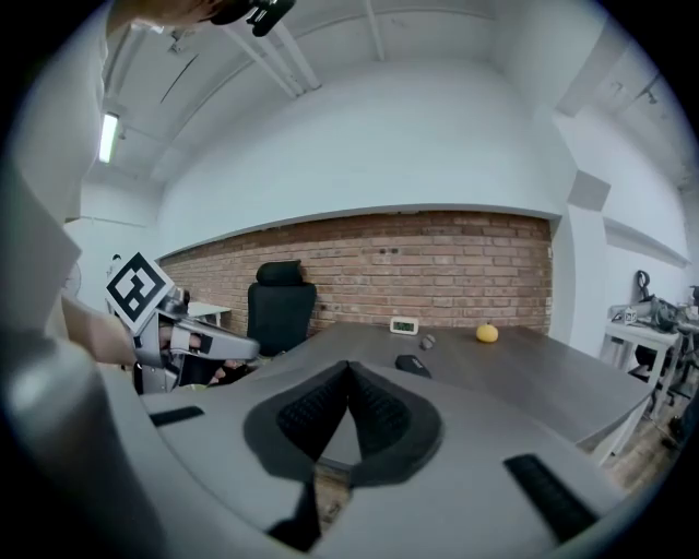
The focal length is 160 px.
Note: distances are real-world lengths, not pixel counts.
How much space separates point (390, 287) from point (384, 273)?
89 mm

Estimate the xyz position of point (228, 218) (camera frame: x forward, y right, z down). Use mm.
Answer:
(1183, -1073, -531)

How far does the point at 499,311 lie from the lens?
0.758m

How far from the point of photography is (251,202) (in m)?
1.095

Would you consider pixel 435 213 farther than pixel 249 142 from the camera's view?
No

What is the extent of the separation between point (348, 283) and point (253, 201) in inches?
38.32

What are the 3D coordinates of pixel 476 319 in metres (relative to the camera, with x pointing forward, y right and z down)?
(0.799, 0.714, 0.227)

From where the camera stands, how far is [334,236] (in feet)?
3.411

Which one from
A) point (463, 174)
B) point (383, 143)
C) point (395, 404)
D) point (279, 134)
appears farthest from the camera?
point (279, 134)

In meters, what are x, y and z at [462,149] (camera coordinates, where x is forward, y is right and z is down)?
(0.686, 0.632, -0.752)

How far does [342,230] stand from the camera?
1.026 metres

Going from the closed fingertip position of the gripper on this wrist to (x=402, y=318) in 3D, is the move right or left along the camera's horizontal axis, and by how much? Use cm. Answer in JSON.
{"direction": "right", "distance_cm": 26.0}

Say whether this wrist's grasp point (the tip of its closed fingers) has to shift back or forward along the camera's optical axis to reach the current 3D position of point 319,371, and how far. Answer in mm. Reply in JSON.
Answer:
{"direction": "back", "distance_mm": 19}

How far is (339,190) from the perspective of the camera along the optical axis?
0.888m

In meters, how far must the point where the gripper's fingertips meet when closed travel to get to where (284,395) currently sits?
0.052

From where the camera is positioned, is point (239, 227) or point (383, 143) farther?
point (239, 227)

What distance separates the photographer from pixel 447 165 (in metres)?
0.718

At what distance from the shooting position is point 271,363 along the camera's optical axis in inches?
18.73

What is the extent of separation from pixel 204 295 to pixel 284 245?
4.226 ft

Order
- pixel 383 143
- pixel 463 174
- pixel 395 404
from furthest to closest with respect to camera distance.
pixel 383 143
pixel 463 174
pixel 395 404

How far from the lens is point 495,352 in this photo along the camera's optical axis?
48.8 centimetres

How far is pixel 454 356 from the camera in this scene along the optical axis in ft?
1.678

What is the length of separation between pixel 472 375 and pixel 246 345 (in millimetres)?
564

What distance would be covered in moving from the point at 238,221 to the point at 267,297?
2.319ft

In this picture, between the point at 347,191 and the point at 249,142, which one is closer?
the point at 347,191

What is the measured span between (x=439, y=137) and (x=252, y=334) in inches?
66.84

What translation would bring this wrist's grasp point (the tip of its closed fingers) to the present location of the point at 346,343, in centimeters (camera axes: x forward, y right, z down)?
(57.3, -1.7, 22.1)
